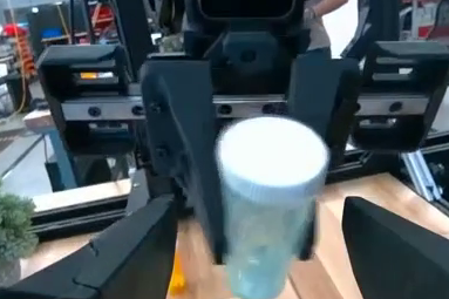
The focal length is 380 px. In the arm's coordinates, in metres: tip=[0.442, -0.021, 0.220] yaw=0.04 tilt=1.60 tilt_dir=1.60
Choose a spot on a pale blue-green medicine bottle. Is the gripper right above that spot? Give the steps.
Pale blue-green medicine bottle: at (266, 196)
Where the gripper would land: (271, 232)
Error right in the picture ~ 0.001 m
Error up in the picture ~ -0.012 m, ignoring height (the point only appears above the landing spot because of the viewpoint)
Picture right, in the arm's axes = (cos(yaw), sin(yaw)) = (cos(0.04), sin(0.04)) = (0.999, 0.040)
Picture up, in the arm's axes = (-sin(yaw), cos(yaw)) = (-0.040, 0.999)
Move = error right * picture right + error up * picture up = 0.001 * (0.999, 0.040) + (-0.012) * (-0.040, 0.999) = (0.001, -0.012) m
Target = tip + move = (0.442, -0.021) + (0.001, -0.012) = (0.443, -0.033) m
Length of the move = sqrt(0.001**2 + (-0.012)**2) = 0.012 m
Lined up (within 0.02 m)? 0.012 < 0.02, so yes
